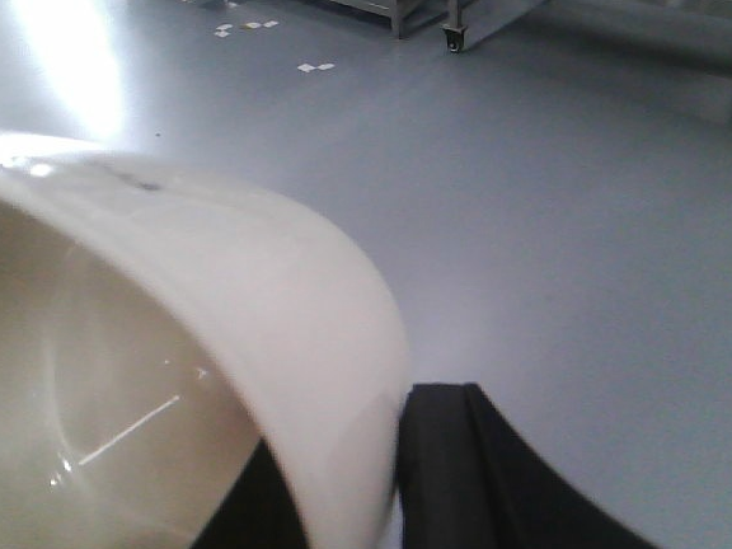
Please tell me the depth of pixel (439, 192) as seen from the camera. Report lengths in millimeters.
roughly 1776 mm
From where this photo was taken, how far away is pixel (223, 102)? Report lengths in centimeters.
roughly 229 cm
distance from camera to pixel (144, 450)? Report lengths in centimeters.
roughly 17 cm
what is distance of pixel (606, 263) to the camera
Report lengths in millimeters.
roughly 1512 mm
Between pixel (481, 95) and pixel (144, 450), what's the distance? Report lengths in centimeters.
roughly 214 cm
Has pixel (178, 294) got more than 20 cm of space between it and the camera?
no
